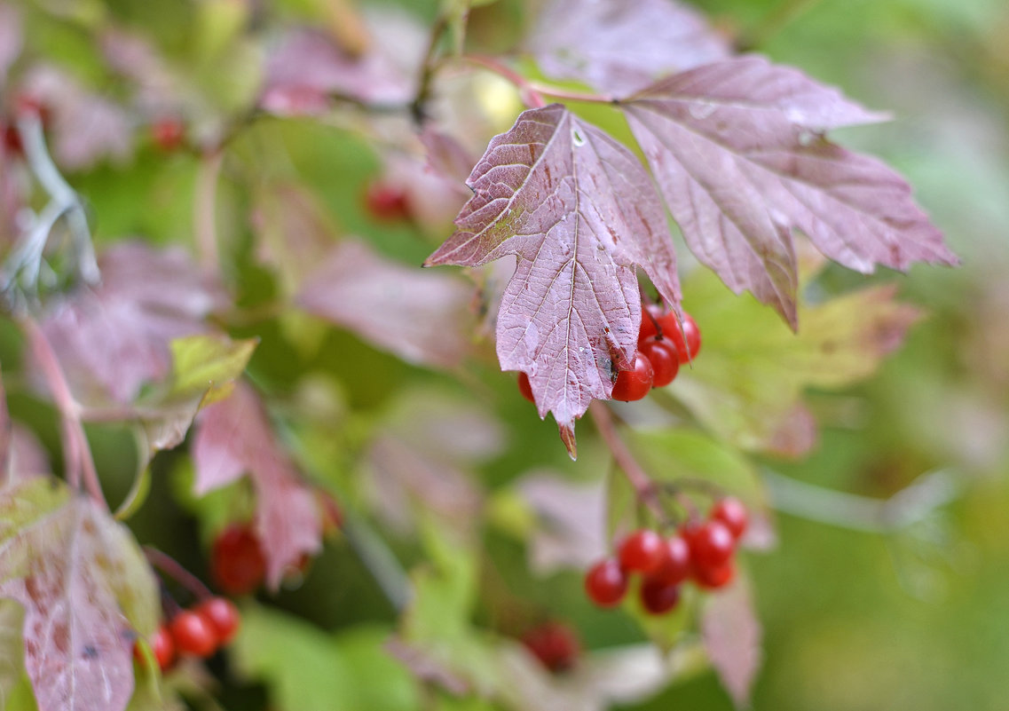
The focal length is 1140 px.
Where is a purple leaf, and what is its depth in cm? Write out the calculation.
Position in the image: (565, 256)
Opposite edges: (550, 107), (574, 449)
Apparent span = √((574 - 550)² + (449 - 107)²) = 343 px
Physical span ≈ 6.5 cm
Depth = focal length × physical span / apparent span = 1140 × 6.5 / 343 = 21.6 cm
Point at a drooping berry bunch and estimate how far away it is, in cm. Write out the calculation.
Position in the image: (650, 356)
Opposite edges: (532, 402), (698, 331)
Apparent span = √((698 - 532)² + (402 - 331)²) = 181 px
Physical span ≈ 3.7 cm
Depth = focal length × physical span / apparent span = 1140 × 3.7 / 181 = 23.3 cm
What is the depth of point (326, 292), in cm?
31.5
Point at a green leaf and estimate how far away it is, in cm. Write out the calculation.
Position in the image: (778, 357)
Opposite edges: (669, 387), (919, 314)
Apparent span = √((919 - 669)² + (387 - 314)²) = 260 px
Physical span ≈ 6.5 cm
Depth = focal length × physical span / apparent span = 1140 × 6.5 / 260 = 28.5 cm
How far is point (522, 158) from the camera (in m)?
0.218
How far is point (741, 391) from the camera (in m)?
0.285
